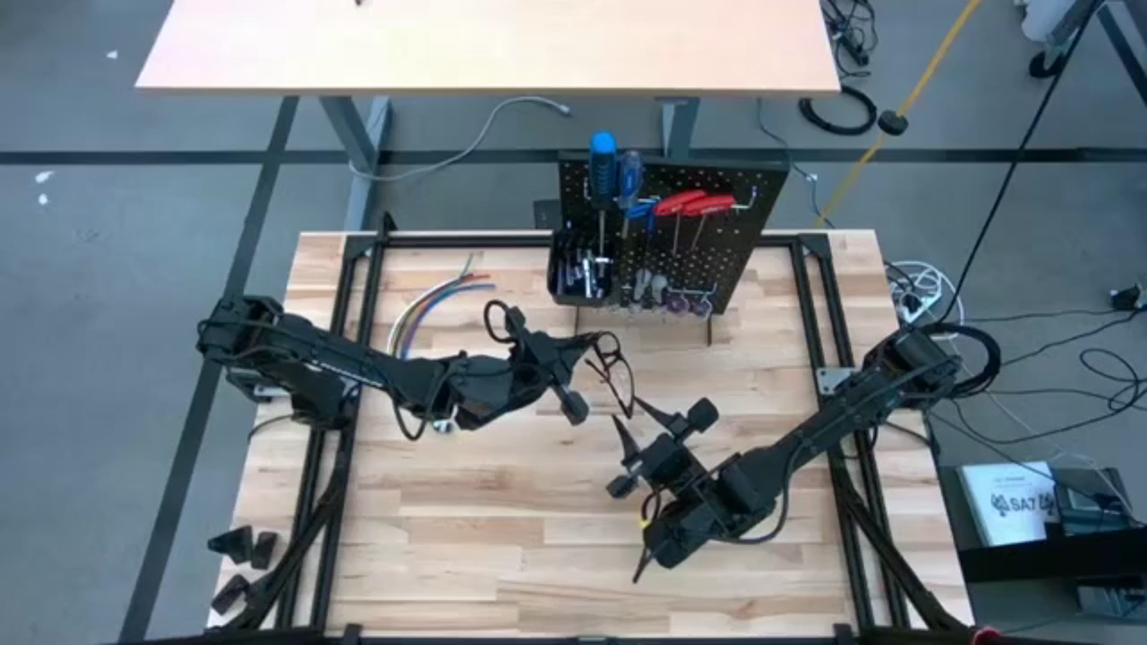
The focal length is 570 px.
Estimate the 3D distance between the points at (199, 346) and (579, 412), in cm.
46.4
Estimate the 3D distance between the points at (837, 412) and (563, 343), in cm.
35.4
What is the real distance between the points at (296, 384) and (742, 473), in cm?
62.9
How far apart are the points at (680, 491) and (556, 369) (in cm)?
22.5
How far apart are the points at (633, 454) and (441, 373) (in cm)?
27.8
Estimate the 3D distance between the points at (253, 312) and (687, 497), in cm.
58.9
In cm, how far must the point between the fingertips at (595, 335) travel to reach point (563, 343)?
5.3
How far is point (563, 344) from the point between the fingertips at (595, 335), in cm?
5.4
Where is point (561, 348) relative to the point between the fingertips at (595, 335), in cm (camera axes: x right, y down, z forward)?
-4.8, 1.7, -2.3
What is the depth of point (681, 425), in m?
0.770
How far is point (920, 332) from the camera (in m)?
0.663
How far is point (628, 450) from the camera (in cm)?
77.9
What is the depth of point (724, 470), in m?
0.689
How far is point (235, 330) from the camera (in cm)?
67.8
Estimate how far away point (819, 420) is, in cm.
65.3
